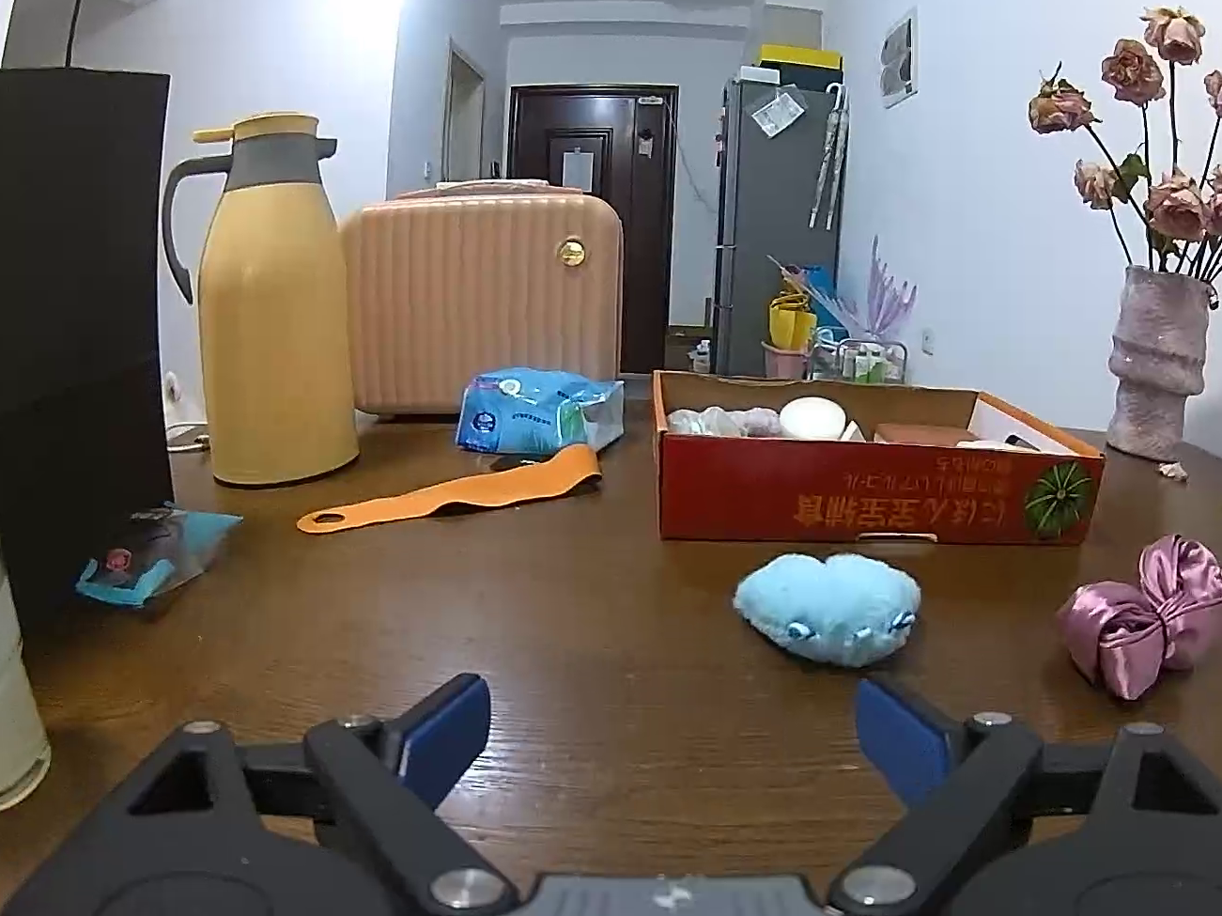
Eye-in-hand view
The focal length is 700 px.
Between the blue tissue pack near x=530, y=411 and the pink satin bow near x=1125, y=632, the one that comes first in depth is the pink satin bow.
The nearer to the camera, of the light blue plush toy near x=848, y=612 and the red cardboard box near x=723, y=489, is the light blue plush toy.
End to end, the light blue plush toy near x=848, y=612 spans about 8.9 centimetres.
